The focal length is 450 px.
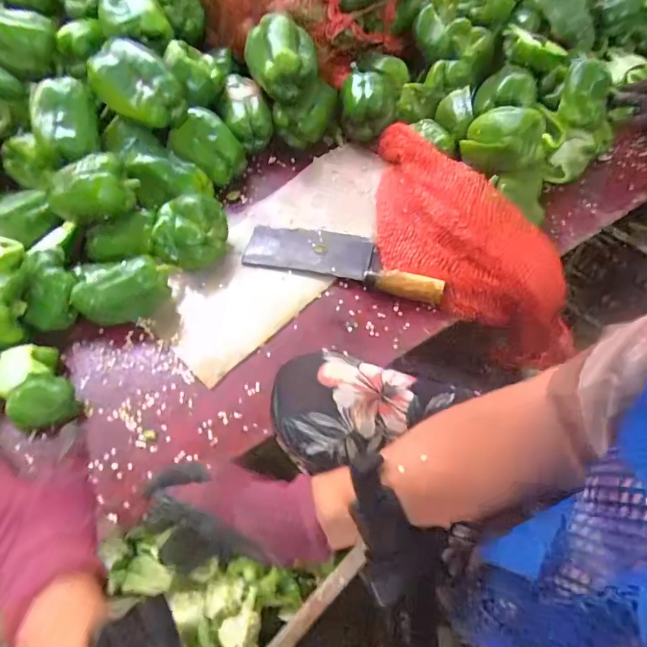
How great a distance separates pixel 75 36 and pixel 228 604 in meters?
0.74

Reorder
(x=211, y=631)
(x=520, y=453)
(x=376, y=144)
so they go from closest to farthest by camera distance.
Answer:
(x=520, y=453) < (x=211, y=631) < (x=376, y=144)

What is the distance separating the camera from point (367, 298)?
56.2cm

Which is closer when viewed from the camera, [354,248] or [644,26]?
[354,248]

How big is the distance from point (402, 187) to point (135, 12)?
44.1 centimetres

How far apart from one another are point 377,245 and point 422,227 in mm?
63

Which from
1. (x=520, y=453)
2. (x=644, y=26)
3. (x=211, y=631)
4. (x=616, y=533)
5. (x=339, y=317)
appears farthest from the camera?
(x=644, y=26)

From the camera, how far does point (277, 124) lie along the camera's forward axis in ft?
2.18

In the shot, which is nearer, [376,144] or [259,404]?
[259,404]

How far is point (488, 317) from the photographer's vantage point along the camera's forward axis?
568 mm

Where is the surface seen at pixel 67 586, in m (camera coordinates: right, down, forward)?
(-0.154, 0.158, 0.269)

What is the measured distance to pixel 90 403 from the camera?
0.48 m

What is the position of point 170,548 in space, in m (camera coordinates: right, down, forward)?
(-0.124, 0.182, 0.362)

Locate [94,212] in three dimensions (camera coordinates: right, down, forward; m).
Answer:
(-0.278, -0.134, 0.542)

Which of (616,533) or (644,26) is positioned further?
(644,26)

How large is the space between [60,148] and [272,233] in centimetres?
29.8

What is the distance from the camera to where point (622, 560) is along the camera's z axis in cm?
20.5

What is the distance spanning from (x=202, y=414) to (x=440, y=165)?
1.433ft

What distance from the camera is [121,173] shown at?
22.09 inches

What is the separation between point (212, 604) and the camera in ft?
1.50

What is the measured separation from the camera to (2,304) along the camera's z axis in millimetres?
464

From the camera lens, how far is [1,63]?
605 mm

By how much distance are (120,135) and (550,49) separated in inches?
26.03
